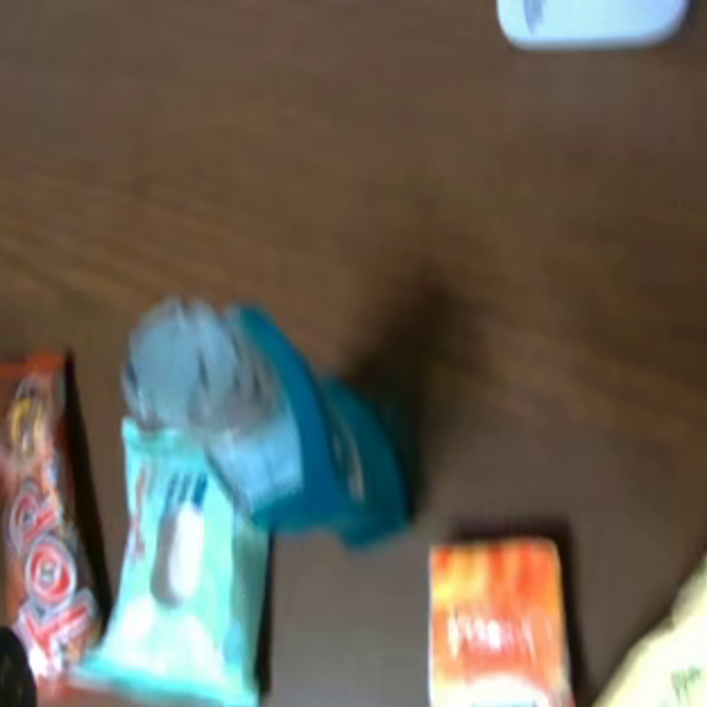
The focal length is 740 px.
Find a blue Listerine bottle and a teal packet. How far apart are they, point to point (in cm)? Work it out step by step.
Blue Listerine bottle: at (220, 384), depth: about 18.1 cm
Teal packet: at (171, 658), depth: about 30.9 cm
Offset in the image plane: about 12.2 cm
Depth offset = 30.9 - 18.1 = 12.8 cm
Total distance = sqrt(offset in the image plane^2 + depth offset^2) = sqrt(12.2^2 + 12.8^2) = 17.7 cm
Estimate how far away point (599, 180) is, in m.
0.348
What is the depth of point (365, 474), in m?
0.271
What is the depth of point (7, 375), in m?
0.377
